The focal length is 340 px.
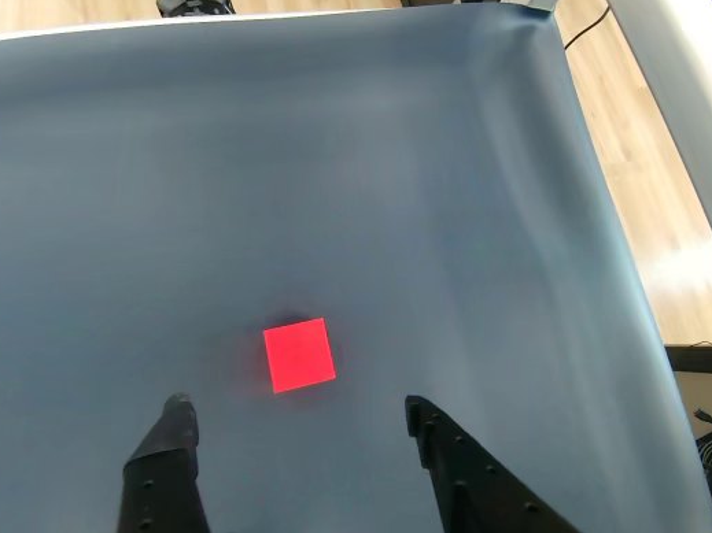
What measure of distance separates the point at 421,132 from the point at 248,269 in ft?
0.461

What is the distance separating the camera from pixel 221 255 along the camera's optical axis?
0.626 feet

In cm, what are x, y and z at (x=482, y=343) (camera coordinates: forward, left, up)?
(20.1, -7.4, -4.6)

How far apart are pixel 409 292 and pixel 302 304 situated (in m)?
0.063

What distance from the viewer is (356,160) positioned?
212mm

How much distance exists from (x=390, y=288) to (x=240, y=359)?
0.306 ft

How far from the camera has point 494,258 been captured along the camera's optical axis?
8.37 inches

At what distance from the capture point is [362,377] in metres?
0.188

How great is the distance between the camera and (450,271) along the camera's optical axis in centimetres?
20.7

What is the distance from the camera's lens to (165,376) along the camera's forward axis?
0.575ft

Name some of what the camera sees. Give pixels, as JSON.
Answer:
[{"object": "red cube", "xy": [299, 355]}, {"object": "white frame bar", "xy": [709, 122]}]

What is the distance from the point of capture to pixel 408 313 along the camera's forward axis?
0.651 feet

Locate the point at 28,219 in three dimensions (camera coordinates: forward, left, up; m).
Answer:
(0.180, 0.183, 0.026)

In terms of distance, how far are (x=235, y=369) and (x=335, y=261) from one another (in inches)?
3.22

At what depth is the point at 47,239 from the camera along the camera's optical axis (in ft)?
0.591
